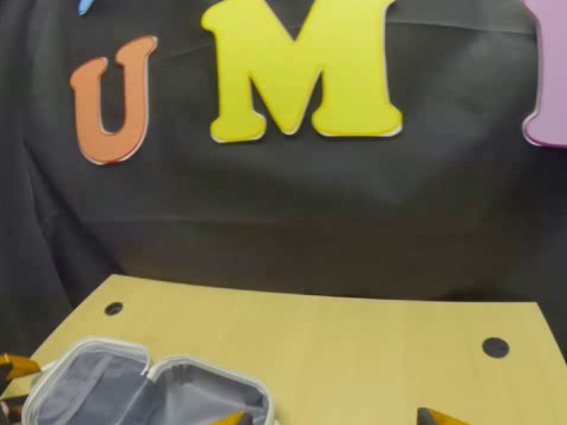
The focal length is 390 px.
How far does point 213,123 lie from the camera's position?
0.700 meters

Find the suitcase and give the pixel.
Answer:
(142,411)

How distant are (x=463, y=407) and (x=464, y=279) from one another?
12.37 inches

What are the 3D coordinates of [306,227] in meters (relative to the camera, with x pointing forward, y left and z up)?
(0.721, -0.043, -0.029)

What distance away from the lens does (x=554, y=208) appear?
58.3 cm

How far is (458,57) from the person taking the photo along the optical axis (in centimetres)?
54.0

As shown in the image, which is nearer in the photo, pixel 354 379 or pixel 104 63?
pixel 354 379

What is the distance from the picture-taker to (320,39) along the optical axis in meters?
0.594

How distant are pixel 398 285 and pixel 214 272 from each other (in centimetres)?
38.6

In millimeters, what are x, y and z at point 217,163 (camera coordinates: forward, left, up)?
(726, 124, 109)

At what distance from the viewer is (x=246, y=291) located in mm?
793

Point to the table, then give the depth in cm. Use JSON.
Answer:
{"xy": [378, 354], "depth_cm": 56.5}

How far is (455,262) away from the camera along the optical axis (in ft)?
2.202

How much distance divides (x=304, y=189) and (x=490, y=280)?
1.348 feet

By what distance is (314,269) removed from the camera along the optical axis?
29.66 inches

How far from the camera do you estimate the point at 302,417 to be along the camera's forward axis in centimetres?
45.1

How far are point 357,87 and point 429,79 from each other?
118 millimetres

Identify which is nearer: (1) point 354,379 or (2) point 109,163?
(1) point 354,379

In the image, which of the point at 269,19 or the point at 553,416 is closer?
the point at 553,416
